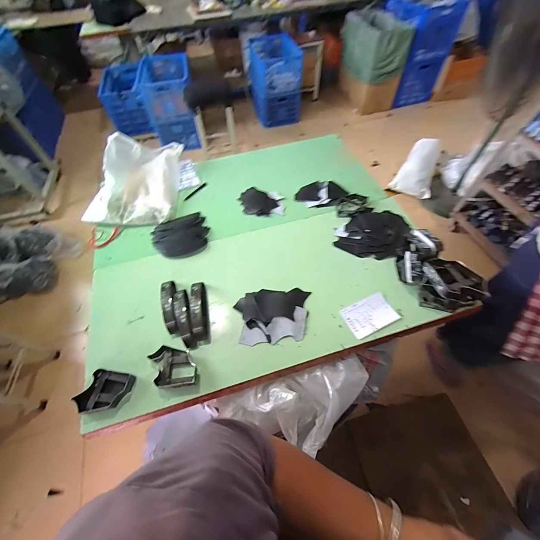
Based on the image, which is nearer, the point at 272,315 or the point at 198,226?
the point at 272,315

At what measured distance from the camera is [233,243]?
0.987 meters

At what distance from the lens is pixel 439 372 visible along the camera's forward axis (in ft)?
4.594

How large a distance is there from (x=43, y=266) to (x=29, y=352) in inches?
23.90

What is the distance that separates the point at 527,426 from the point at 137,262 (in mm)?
1755

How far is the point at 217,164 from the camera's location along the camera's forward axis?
1.280m

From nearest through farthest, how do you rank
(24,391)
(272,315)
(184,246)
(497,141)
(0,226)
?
(272,315) → (184,246) → (24,391) → (497,141) → (0,226)

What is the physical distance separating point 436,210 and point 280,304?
67.94 inches

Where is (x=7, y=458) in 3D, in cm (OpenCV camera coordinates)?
(-121.9, 87.8, 122.8)

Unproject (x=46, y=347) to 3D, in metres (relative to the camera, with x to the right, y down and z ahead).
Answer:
(-1.163, 0.402, 1.371)

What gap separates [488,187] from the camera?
5.023ft

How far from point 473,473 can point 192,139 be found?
2.825 metres

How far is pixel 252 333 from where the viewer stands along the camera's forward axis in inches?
31.20

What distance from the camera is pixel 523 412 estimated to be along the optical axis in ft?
3.817

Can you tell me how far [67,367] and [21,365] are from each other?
22.4 cm

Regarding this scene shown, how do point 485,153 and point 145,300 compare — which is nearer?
point 145,300

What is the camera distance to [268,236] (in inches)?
39.72

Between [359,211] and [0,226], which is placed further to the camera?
[0,226]

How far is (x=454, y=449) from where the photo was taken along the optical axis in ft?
3.676

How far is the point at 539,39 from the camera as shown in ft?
3.770

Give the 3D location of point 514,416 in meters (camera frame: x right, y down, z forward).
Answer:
(1.097, 0.657, 1.183)

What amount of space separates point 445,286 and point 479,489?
923 mm

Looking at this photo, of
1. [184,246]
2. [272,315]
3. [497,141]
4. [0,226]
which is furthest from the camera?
[0,226]
